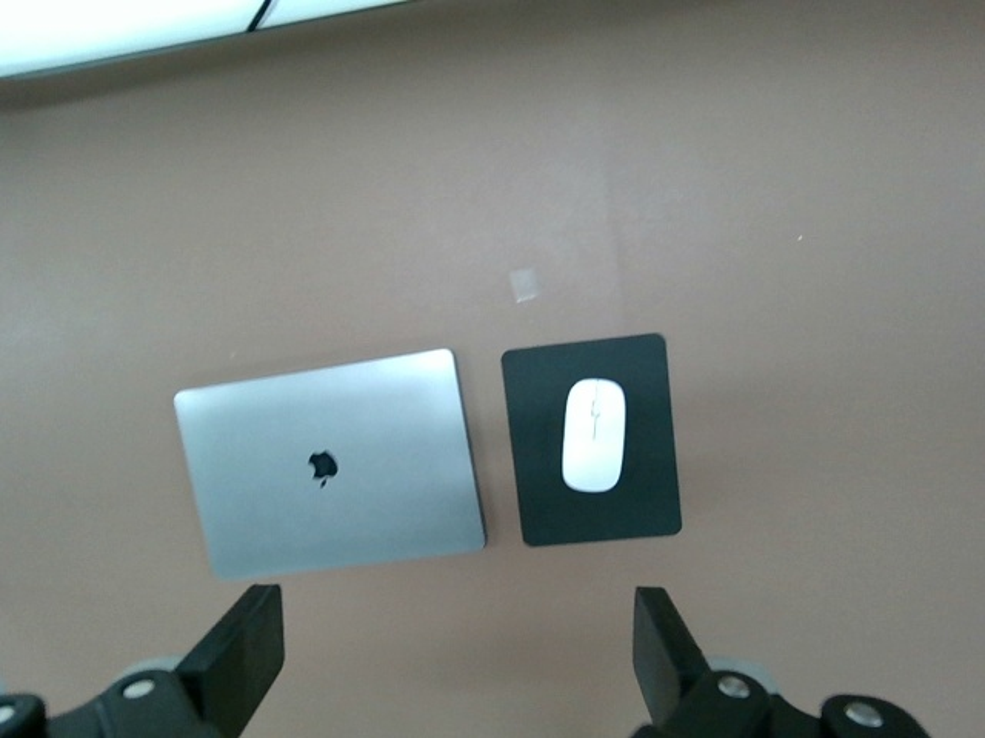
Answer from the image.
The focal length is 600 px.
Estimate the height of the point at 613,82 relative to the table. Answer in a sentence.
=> Its height is 0.0 inches.
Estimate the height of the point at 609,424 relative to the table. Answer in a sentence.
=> It's 0.7 inches up.
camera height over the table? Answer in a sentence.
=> It's 23.4 inches up.
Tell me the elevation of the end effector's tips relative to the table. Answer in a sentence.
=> The tips are 17.3 inches up.
